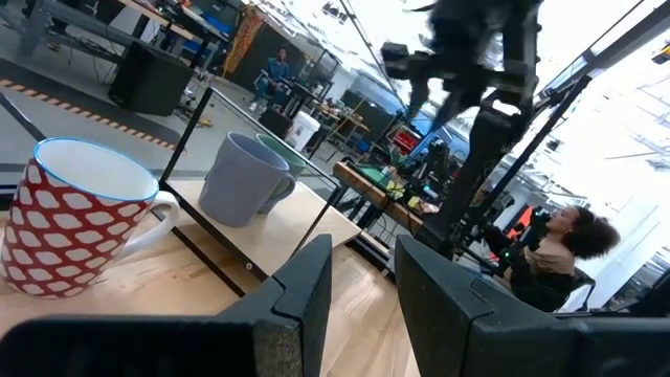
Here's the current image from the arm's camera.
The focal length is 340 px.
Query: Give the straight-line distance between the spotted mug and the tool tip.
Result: 0.211 metres away.
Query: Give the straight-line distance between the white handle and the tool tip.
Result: 0.248 metres away.
